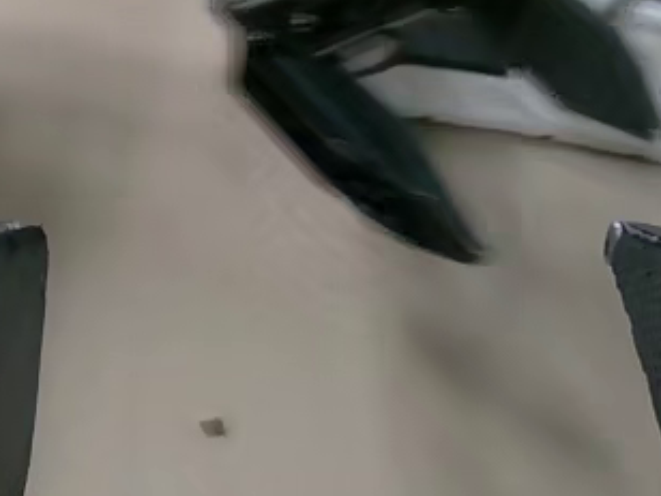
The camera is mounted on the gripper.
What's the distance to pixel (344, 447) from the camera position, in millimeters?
Looking through the camera, pixel (344, 447) is about 210 millimeters away.
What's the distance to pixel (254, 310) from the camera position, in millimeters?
Looking through the camera, pixel (254, 310) is about 240 millimeters away.
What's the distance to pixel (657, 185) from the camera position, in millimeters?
Looking through the camera, pixel (657, 185) is about 302 millimeters away.
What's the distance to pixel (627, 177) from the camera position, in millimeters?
Looking through the camera, pixel (627, 177) is about 303 millimeters away.
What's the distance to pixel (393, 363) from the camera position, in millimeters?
Looking through the camera, pixel (393, 363) is about 231 millimeters away.
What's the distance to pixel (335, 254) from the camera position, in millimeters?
Looking through the camera, pixel (335, 254) is about 259 millimeters away.
